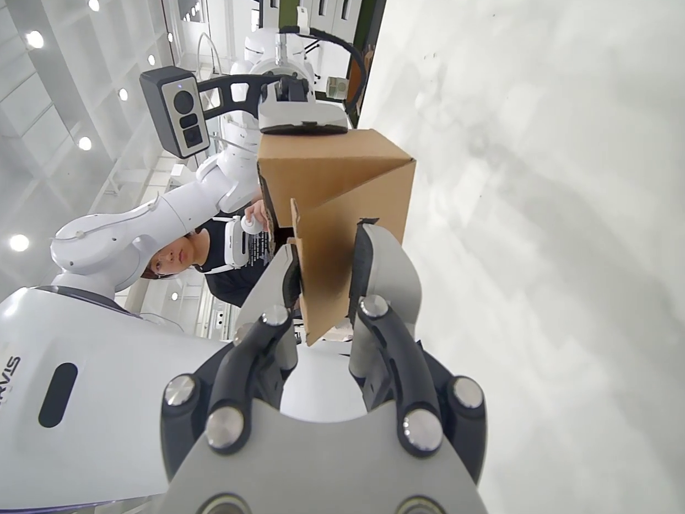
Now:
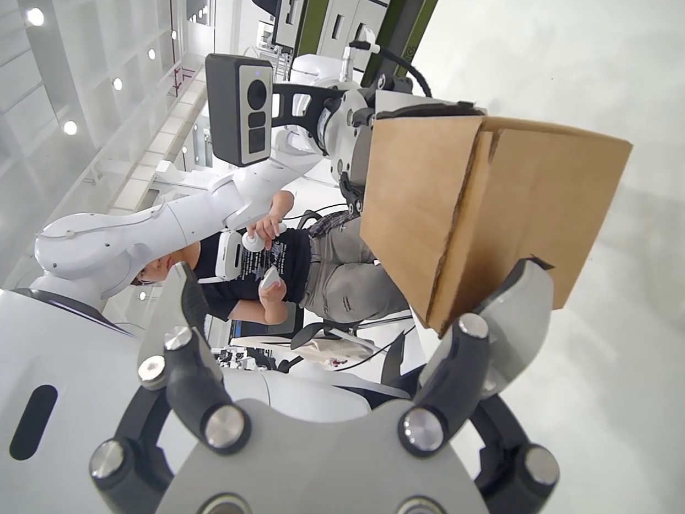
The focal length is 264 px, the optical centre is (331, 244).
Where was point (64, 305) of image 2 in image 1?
[80, 297]
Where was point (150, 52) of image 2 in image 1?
[149, 58]
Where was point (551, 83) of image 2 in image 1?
[494, 19]
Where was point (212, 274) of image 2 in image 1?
[222, 263]
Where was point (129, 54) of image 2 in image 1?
[130, 63]
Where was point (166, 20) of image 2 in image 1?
[161, 23]
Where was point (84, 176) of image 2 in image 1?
[105, 188]
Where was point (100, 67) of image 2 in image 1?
[104, 80]
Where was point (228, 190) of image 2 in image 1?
[215, 175]
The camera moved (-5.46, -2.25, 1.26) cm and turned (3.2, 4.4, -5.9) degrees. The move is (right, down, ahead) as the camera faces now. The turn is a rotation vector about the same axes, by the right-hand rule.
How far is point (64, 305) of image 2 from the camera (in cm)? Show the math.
Match in image 1: (80, 297)
Lens distortion: too large to triangulate
Depth by eye ≈ 32.2 cm
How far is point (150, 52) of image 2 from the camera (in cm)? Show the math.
Match in image 1: (149, 58)
Lens distortion: too large to triangulate
Depth by eye ≈ 473.3 cm
